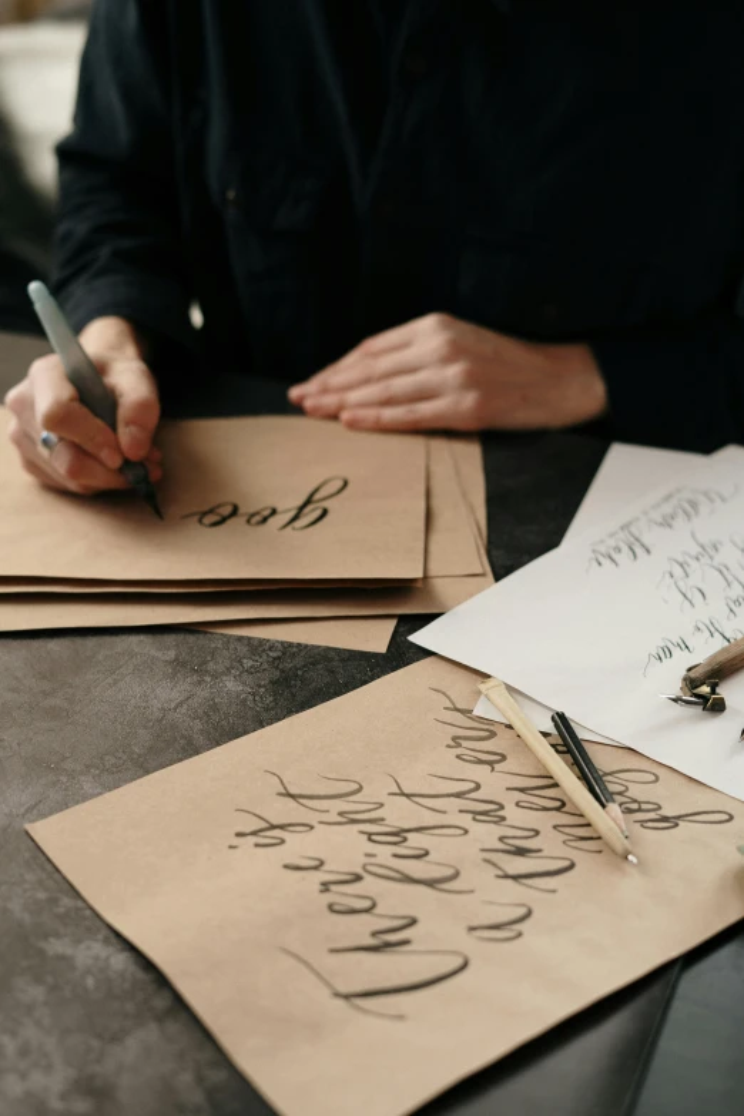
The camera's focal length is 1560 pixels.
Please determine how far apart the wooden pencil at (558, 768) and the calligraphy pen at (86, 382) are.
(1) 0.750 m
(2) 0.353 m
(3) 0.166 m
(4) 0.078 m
(2)
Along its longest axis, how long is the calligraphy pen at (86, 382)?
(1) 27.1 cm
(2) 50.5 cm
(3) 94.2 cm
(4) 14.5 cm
(4)
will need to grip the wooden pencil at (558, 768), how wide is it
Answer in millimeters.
7 mm.
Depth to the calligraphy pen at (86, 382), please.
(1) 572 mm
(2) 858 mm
(2)
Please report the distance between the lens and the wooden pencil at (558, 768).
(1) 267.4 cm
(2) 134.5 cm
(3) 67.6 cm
(3)
